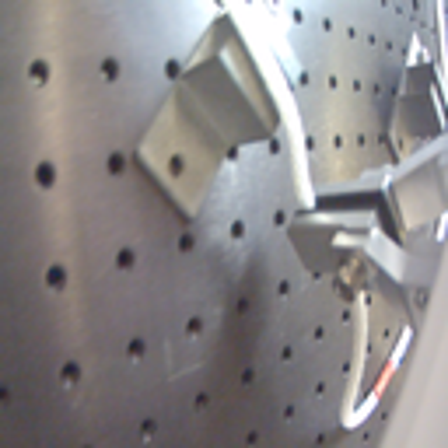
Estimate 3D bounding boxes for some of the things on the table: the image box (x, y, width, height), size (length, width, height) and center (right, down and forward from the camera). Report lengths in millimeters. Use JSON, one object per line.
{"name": "metal angle bracket", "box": [136, 14, 144, 206], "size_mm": [53, 28, 27], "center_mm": [-1, -30, 125]}

